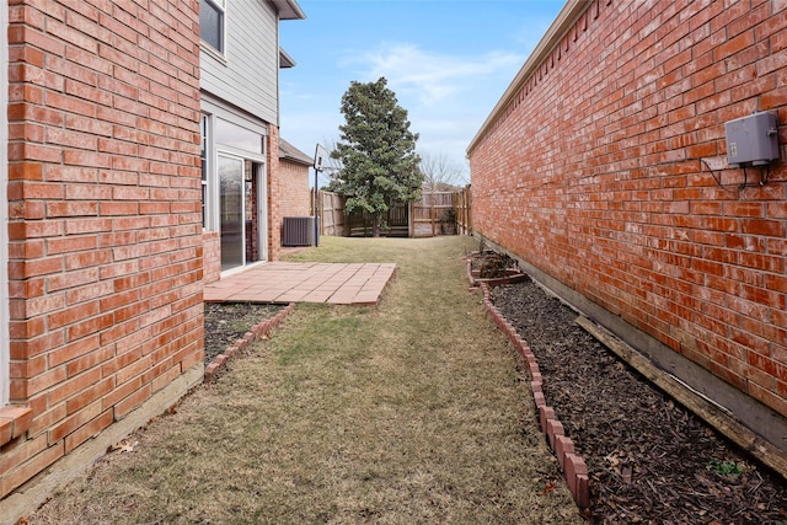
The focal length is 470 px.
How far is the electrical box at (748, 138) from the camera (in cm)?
208.2
